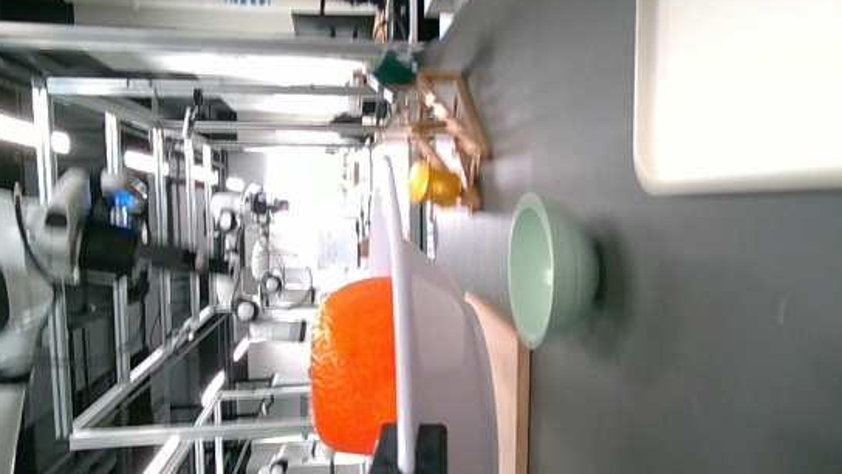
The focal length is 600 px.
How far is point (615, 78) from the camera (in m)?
0.499
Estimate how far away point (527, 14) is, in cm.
73.9
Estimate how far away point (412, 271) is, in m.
0.190
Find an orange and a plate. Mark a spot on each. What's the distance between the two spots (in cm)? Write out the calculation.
Orange: pixel (350, 364), depth ≈ 19.9 cm
Plate: pixel (440, 347), depth ≈ 18.1 cm
Gap in the image plane ≈ 3.1 cm
Depth gap = 19.9 - 18.1 = 1.8 cm
Distance = sqrt(gap in the image plane^2 + depth gap^2) = sqrt(3.1^2 + 1.8^2) = 3.6 cm
